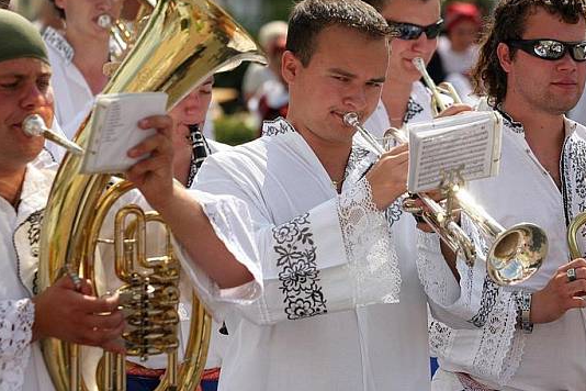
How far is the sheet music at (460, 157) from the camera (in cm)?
761.8
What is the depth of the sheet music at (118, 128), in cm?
669.0
